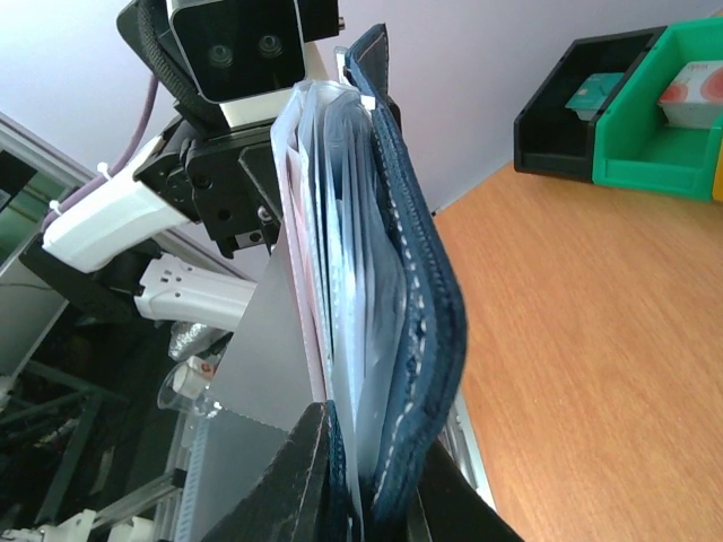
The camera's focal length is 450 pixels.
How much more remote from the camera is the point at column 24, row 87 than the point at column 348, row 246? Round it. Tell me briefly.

Roughly 52 centimeters.

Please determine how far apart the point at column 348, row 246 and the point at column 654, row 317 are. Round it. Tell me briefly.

Approximately 43 centimeters.

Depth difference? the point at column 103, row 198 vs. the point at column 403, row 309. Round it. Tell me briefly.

30 centimeters farther.

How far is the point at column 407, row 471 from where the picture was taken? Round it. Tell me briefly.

Estimated at 6 centimeters.

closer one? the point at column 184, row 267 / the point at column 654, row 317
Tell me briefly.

The point at column 654, row 317, I think.

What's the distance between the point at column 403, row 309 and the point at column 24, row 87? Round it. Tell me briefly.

~74 centimeters

